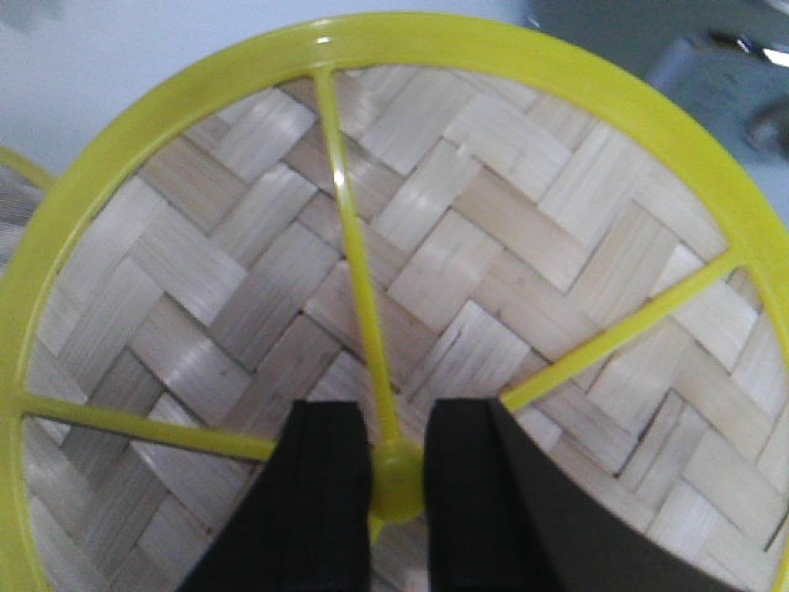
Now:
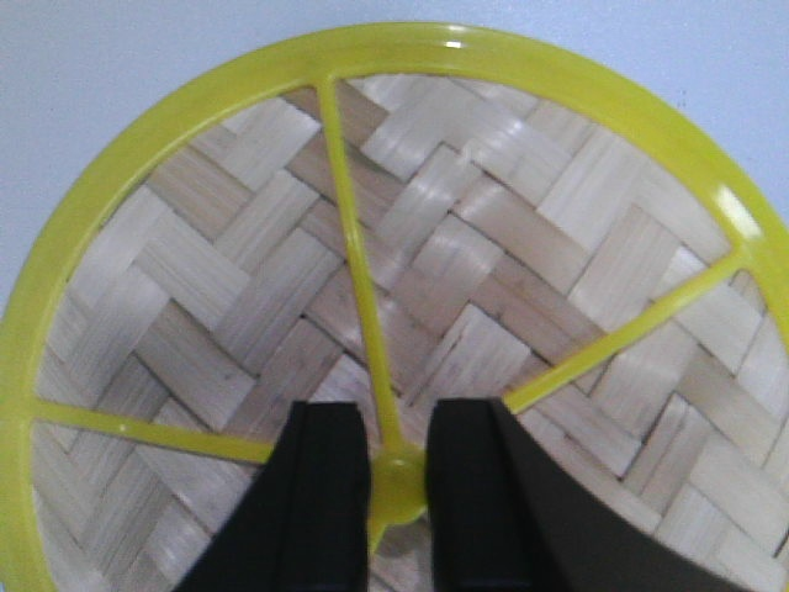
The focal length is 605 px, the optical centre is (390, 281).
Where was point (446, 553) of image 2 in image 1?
on the gripper
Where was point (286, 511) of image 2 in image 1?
on the gripper
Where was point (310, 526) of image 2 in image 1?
on the gripper
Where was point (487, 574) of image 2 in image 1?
on the gripper
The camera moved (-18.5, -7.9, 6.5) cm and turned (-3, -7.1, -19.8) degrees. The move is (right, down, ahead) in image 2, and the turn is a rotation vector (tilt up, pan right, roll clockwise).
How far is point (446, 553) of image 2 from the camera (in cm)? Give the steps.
Match in image 1: it moves with the camera, so can't triangulate
Estimated depth ≈ 8.2 cm
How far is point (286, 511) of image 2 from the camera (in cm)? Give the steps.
Match in image 1: it moves with the camera, so can't triangulate
Estimated depth ≈ 8.3 cm
